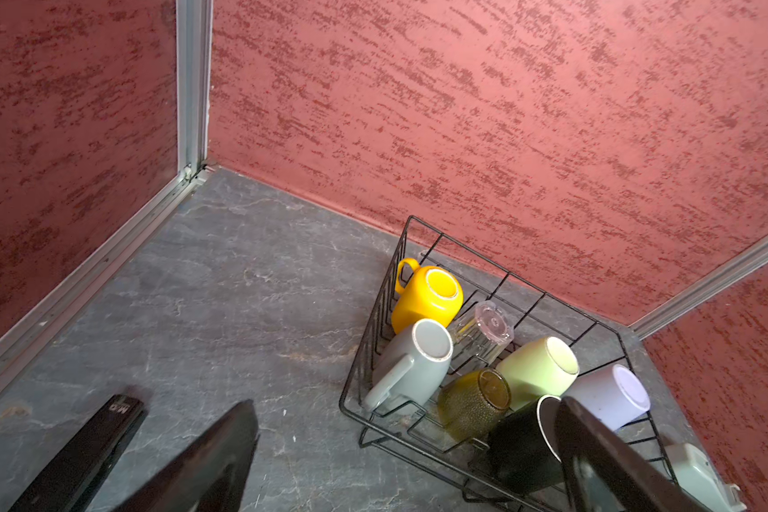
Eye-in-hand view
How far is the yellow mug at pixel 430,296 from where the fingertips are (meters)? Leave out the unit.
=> 0.31
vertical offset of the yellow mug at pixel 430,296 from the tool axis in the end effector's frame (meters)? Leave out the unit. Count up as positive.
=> -0.16
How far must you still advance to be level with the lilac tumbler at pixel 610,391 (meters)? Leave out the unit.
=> 0.22
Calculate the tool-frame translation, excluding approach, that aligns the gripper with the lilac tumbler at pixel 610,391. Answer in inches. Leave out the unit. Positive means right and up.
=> (+11, -11)
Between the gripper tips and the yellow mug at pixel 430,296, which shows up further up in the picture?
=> the yellow mug at pixel 430,296
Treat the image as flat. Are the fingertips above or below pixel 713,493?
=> above
